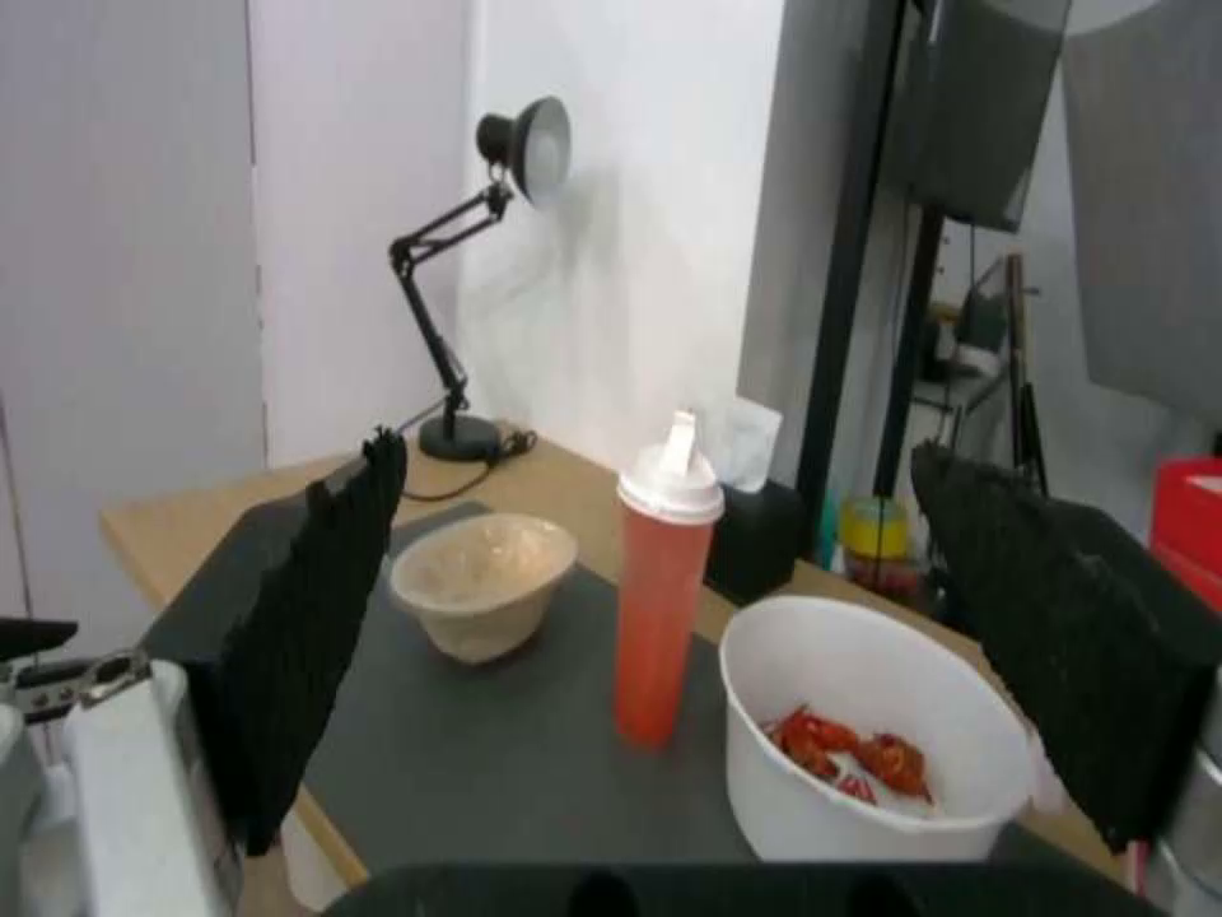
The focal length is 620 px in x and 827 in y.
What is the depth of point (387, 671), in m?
0.580
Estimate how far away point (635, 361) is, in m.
1.089
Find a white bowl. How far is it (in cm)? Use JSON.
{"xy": [838, 657], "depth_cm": 59.5}
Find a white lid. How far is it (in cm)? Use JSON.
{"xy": [672, 485], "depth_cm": 49.0}
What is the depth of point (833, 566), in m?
1.133
